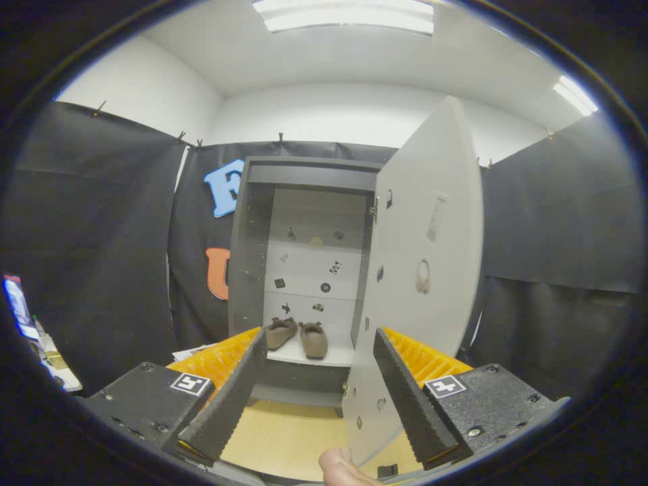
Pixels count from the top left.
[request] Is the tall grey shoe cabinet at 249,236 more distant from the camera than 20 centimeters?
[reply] Yes
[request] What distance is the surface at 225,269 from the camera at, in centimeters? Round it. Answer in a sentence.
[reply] The distance from the camera to the surface at 225,269 is 99 centimeters.
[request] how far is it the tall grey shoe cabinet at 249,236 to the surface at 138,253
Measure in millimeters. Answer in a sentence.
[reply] The 3D distance between the tall grey shoe cabinet at 249,236 and the surface at 138,253 comes to 718 millimeters.
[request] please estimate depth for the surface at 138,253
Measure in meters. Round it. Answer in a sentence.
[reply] The surface at 138,253 is at a depth of 0.80 meters.
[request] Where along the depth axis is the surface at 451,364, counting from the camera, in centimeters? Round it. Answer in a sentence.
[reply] The surface at 451,364 has a depth from the camera of 8 centimeters.
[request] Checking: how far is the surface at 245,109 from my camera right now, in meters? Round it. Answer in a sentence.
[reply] The distance between the lens and the surface at 245,109 is 1.45 meters.
